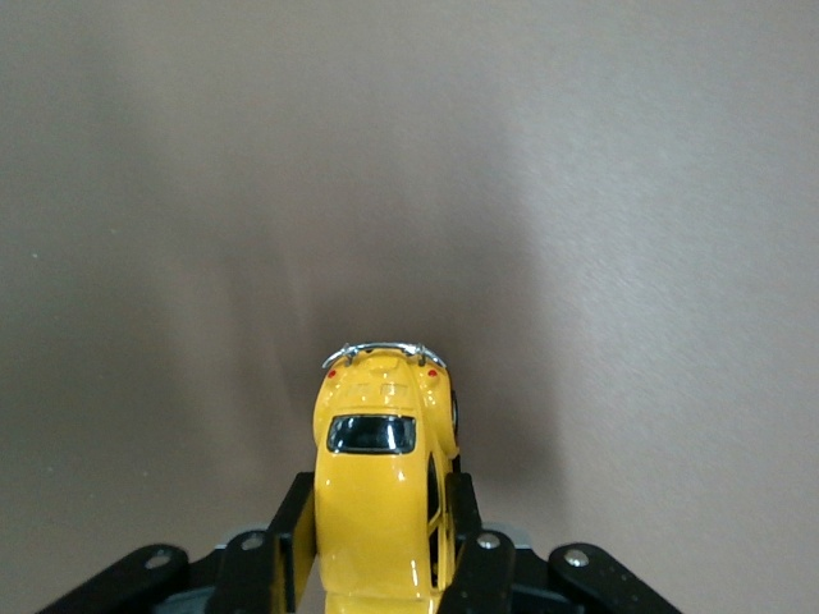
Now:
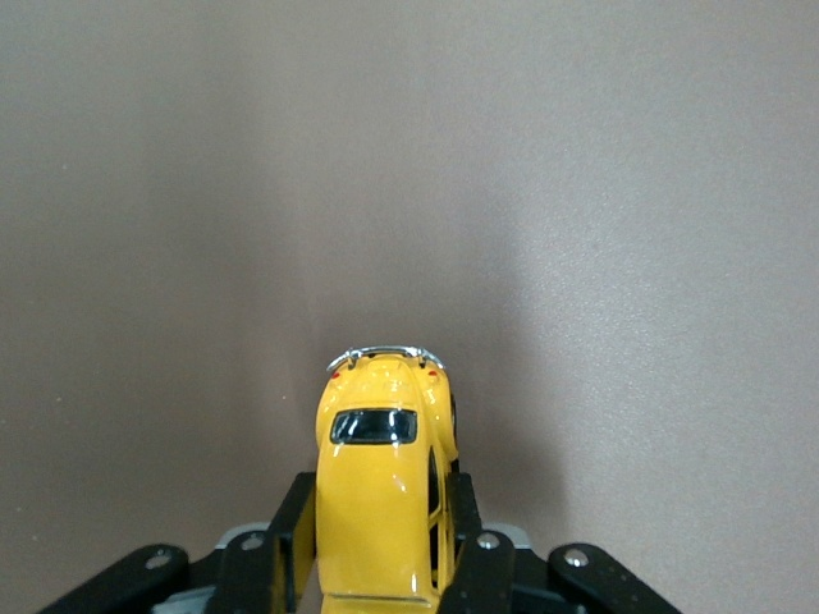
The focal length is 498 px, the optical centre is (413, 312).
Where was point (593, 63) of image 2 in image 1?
[700, 102]
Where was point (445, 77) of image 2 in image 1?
[531, 124]
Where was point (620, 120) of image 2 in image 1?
[730, 168]
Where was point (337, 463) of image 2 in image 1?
moved
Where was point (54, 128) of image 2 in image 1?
[94, 197]
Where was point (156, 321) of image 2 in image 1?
[235, 400]
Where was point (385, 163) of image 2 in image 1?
[468, 224]
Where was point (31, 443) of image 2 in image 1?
[122, 521]
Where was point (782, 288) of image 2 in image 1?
out of view
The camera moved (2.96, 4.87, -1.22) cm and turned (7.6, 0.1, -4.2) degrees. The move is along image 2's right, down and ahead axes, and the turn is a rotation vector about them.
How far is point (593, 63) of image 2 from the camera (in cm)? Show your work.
Match in image 1: (700, 102)
Lens distortion: small
Corrected for the turn = (700, 102) rotated by (-7.6, -0.1, 4.2) degrees = (698, 196)
Disparity in y = 196 - 63 = 133 px
Pixels from centre = 196 - 312 = -116 px
Depth = (focal length · move down - pixels from centre · move ahead) / disparity = (498 · 4.87 - (-116) · (-1.22)) / 133 = (2425.26 - 141.52) / 133 = 2283.74 / 133 = 17.2 cm
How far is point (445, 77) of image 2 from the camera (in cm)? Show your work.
Match in image 1: (531, 124)
Lens distortion: small
Corrected for the turn = (531, 124) rotated by (-7.6, -0.1, 4.2) degrees = (536, 205)
Disparity in y = 205 - 77 = 128 px
Pixels from centre = 205 - 312 = -107 px
Depth = (focal length · move down - pixels from centre · move ahead) / disparity = (498 · 4.87 - (-107) · (-1.22)) / 128 = (2425.26 - 130.54) / 128 = 2294.72 / 128 = 17.9 cm
